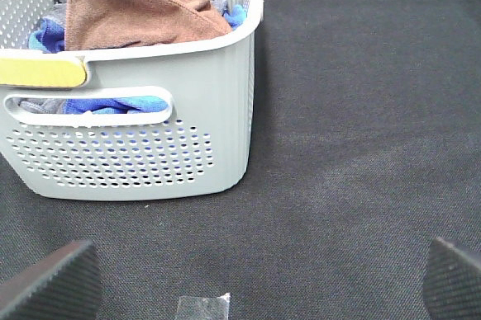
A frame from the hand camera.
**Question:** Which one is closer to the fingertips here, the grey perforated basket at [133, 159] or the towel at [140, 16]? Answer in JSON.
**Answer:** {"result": "grey perforated basket"}

